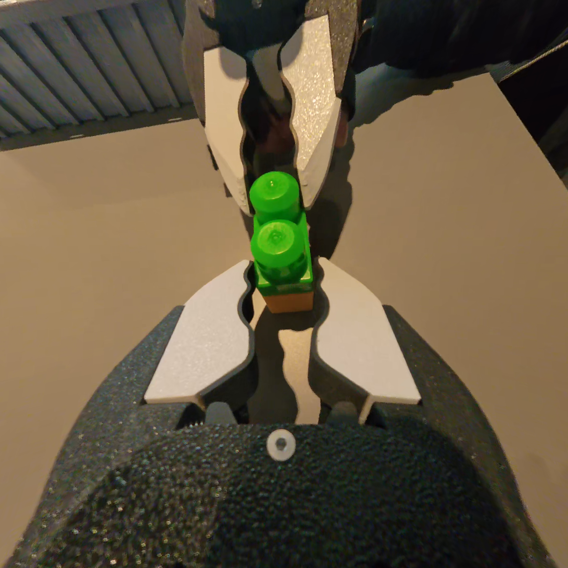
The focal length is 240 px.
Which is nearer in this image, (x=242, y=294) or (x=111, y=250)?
(x=242, y=294)

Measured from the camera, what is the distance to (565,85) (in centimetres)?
23.5

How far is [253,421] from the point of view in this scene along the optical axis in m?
0.153

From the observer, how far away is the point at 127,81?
0.860 feet

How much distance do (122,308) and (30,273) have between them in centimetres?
10.5

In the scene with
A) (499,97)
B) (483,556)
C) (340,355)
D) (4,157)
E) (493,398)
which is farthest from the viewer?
(4,157)

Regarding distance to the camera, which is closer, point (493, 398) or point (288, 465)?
point (288, 465)

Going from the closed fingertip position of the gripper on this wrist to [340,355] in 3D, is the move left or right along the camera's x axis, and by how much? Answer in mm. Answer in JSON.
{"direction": "right", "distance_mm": 18}

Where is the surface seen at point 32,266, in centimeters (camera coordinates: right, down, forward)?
(-23.2, -1.6, 22.0)

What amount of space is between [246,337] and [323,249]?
13.4cm

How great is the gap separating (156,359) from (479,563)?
7.9cm

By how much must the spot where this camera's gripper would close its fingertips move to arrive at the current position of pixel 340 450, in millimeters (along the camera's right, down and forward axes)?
(12, 45, -94)

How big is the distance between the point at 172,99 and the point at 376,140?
237 mm

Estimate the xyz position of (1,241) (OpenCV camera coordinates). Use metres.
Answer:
(-0.280, -0.042, 0.235)

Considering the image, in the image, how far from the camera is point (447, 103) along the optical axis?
0.804 ft

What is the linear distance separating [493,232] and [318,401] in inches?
7.34

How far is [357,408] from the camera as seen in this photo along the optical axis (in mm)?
63

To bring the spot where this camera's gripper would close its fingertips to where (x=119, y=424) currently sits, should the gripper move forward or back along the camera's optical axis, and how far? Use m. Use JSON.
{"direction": "back", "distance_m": 0.087}

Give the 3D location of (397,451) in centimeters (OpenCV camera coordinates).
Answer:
(2.3, 3.4, 4.8)

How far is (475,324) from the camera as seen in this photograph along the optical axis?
162mm

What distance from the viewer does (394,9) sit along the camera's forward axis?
0.204m

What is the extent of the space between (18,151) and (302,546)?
458 mm

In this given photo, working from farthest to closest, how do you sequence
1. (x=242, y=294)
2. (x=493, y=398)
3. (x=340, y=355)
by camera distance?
(x=493, y=398) > (x=242, y=294) > (x=340, y=355)

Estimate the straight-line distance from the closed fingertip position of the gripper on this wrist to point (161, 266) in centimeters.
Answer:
12.3

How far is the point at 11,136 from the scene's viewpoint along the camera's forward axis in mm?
302

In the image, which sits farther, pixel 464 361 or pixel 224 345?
pixel 464 361

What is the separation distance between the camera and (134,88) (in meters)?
0.268
